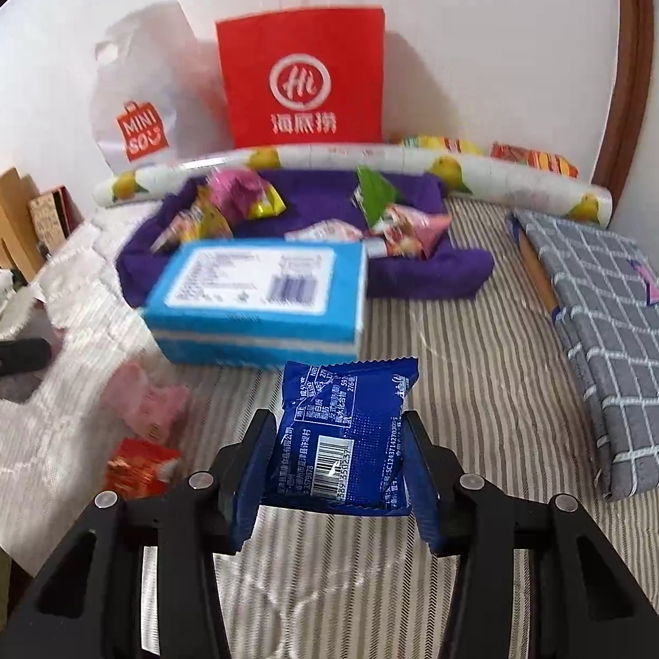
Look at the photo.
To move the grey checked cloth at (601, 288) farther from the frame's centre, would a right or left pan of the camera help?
Left
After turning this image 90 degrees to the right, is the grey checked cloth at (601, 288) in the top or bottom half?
Bottom
